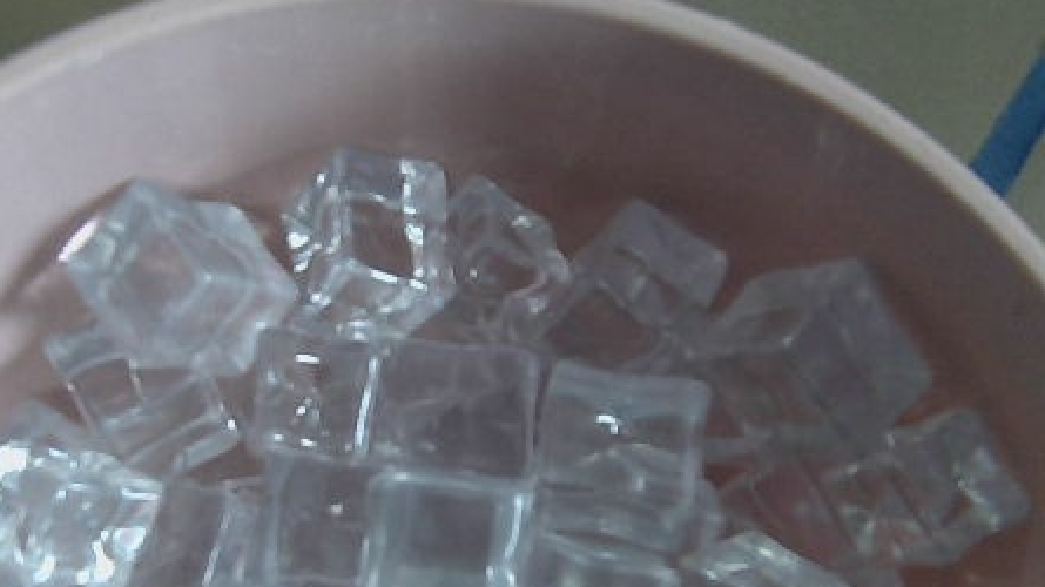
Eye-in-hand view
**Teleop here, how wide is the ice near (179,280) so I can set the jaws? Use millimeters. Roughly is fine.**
30 mm

